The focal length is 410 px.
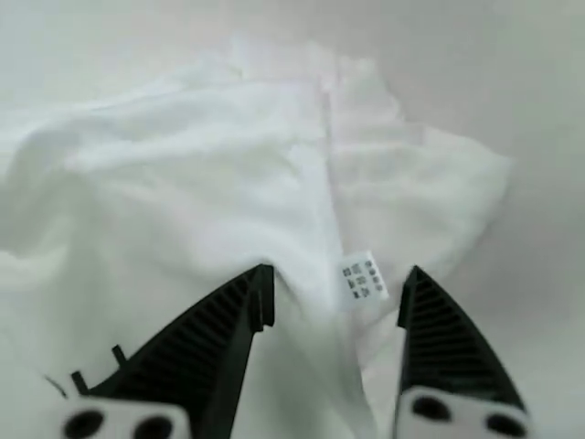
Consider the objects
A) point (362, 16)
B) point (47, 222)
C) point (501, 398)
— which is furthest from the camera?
point (47, 222)

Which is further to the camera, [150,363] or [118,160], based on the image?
[118,160]

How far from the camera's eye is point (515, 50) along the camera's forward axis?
0.137 m

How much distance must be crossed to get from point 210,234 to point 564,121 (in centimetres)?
13.4

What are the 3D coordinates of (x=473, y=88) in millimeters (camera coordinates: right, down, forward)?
(62, -45, 143)

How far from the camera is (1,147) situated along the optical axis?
155mm

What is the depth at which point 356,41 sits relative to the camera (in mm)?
139

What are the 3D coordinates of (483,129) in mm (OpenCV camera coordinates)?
(68, -32, 148)

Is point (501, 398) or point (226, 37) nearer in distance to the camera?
point (501, 398)

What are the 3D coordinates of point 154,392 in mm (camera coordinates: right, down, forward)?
(-27, 34, 82)

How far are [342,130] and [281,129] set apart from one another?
2.2 centimetres

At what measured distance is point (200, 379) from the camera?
3.40 inches

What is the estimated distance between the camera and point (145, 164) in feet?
0.502

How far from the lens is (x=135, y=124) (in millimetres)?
148

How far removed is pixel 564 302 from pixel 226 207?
14.6 centimetres

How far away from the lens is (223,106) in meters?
0.147

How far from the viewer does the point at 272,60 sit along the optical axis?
143 mm

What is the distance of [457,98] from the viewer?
144mm

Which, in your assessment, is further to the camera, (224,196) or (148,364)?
(224,196)

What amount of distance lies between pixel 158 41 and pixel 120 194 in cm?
5.7

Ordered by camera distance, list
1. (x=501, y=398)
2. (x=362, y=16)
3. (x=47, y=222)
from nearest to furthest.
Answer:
(x=501, y=398) → (x=362, y=16) → (x=47, y=222)

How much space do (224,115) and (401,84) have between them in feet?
0.206

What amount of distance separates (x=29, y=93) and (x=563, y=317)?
23.2 cm
